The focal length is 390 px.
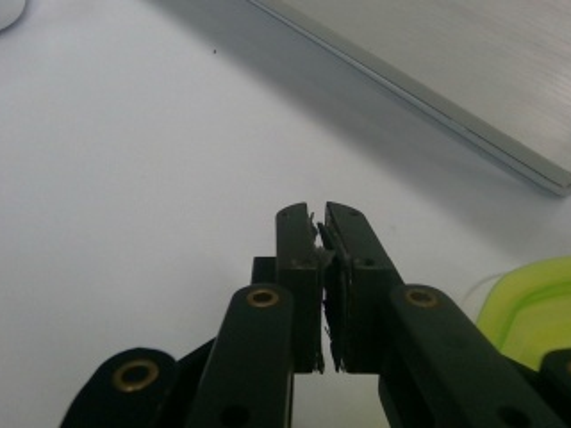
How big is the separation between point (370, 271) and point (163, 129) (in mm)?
163

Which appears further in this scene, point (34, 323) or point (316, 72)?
point (316, 72)

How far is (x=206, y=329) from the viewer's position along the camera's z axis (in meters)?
0.159

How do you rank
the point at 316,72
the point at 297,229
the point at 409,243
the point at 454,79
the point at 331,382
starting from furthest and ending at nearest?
the point at 316,72 > the point at 454,79 > the point at 409,243 > the point at 331,382 > the point at 297,229

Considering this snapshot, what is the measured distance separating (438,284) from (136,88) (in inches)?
7.47

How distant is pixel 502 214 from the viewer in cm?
18.0

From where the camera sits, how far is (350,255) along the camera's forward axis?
8.3 centimetres

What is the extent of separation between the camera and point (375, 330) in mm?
77

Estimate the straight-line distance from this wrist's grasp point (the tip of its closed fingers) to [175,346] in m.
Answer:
0.083

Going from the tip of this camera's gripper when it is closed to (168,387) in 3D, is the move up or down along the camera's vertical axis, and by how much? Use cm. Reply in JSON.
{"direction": "down", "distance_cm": 1.8}

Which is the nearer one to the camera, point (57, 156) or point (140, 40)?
point (57, 156)

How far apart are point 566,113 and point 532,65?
34mm

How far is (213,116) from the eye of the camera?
0.210 m

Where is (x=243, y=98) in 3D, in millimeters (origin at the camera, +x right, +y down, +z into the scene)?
(-23, -64, 215)

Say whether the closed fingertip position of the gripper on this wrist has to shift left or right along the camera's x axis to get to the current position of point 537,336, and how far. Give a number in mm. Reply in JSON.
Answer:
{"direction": "right", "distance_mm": 83}

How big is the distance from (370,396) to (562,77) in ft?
0.608

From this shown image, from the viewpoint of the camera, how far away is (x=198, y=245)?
0.577 ft

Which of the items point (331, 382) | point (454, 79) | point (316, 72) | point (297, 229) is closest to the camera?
point (297, 229)

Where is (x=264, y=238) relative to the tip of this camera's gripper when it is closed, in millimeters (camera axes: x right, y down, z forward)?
(-17, 5, 65)

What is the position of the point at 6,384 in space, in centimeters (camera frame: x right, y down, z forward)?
(-11.0, 6.7, 15.1)

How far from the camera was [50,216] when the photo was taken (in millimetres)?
184

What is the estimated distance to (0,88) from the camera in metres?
0.223

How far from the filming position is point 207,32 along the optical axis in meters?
0.240

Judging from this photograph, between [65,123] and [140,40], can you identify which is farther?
[140,40]

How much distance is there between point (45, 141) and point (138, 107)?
0.051 metres

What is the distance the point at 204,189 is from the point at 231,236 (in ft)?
0.094

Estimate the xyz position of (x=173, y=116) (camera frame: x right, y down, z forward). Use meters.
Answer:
(-0.061, -0.053, 0.210)
